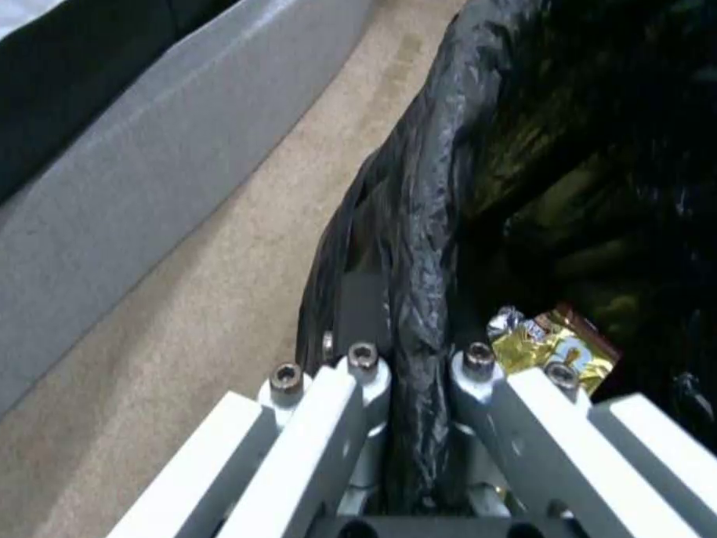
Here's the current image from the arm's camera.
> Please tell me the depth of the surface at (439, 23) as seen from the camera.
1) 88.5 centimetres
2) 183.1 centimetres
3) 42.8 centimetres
1
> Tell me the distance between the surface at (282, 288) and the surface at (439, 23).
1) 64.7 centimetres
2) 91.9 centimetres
1
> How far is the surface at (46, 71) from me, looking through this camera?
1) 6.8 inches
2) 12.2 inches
2
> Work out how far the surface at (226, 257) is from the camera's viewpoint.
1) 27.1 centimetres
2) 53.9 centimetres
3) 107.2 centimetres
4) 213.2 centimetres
2
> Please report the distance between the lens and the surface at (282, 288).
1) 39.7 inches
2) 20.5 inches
2
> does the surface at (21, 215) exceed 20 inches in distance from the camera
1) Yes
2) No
2
